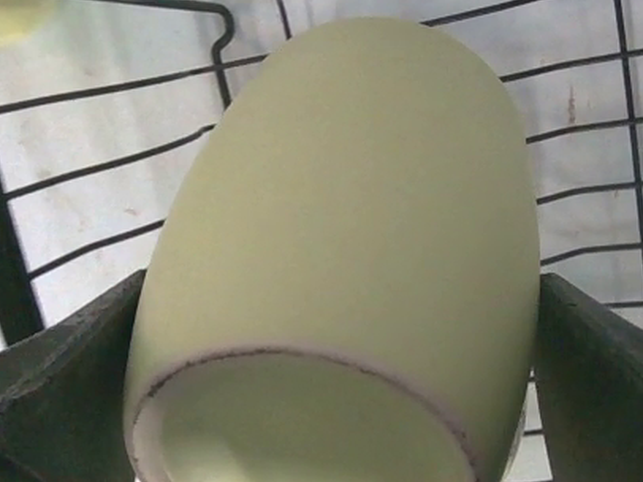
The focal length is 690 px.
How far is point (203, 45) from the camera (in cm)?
33.1
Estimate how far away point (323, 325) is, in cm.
9.3
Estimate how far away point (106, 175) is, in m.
0.369
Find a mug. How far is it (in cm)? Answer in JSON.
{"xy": [327, 371], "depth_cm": 9.3}
